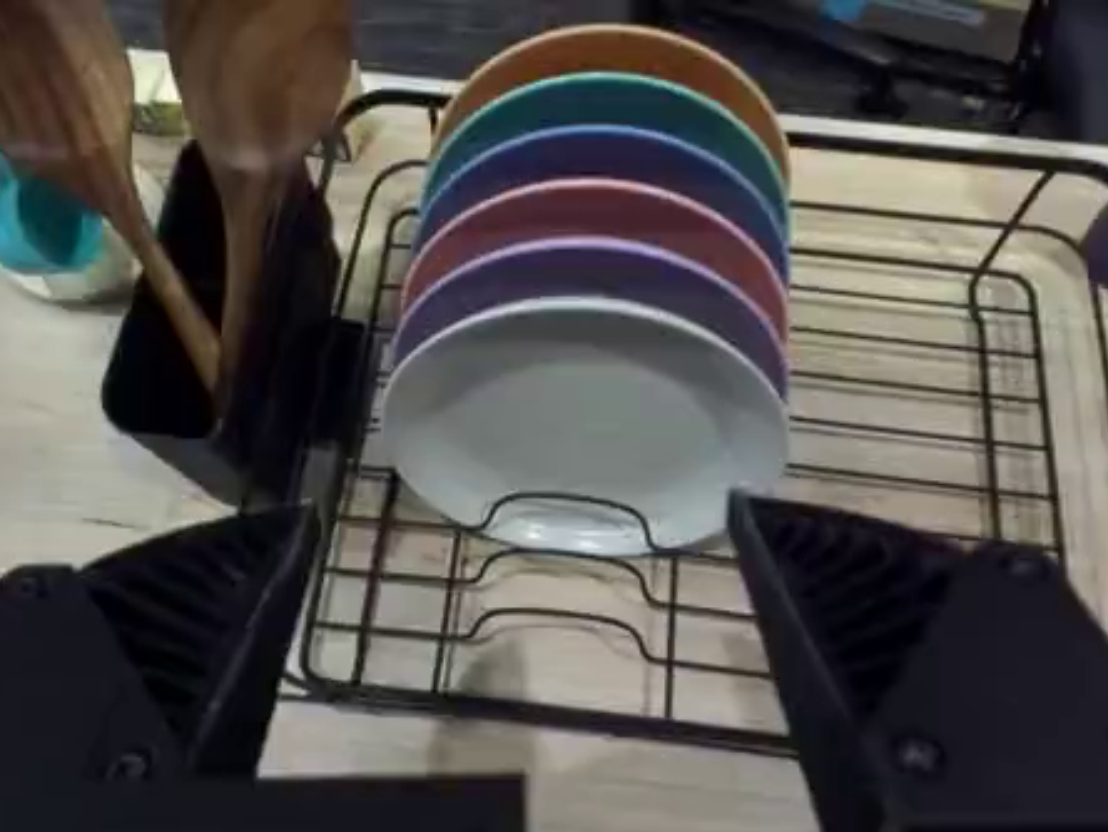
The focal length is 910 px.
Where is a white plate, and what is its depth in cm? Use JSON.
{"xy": [581, 397], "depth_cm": 39.2}
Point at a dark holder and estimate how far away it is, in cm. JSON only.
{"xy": [232, 447], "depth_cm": 37.2}
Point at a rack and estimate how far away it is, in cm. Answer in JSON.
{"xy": [984, 432], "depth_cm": 49.1}
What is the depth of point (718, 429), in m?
0.40
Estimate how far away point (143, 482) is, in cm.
48.1
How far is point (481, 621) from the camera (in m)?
0.45
